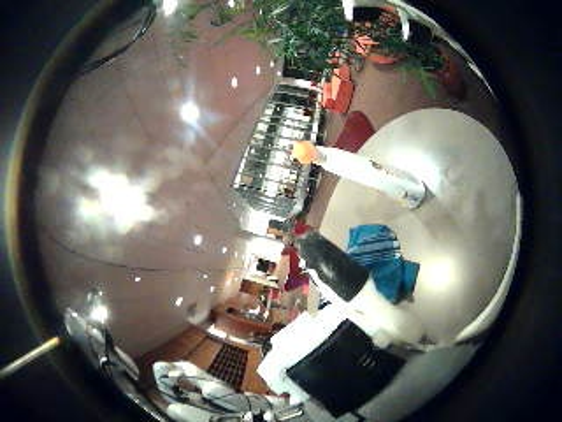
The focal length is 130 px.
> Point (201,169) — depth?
2.60 m
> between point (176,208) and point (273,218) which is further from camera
point (273,218)
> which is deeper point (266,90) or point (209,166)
point (266,90)
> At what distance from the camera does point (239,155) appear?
4.09 m
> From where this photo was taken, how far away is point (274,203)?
5.13 m
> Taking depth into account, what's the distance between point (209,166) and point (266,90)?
3.89 m
